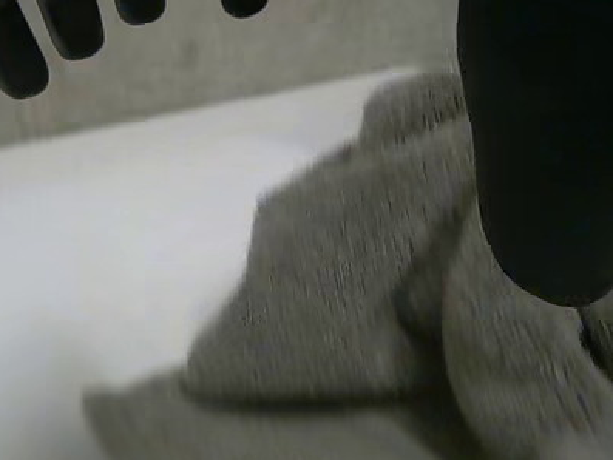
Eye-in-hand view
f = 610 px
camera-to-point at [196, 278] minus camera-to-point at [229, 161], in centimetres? -19.8 cm.
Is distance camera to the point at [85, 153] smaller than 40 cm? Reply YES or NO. NO.
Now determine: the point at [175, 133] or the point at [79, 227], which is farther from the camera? The point at [175, 133].
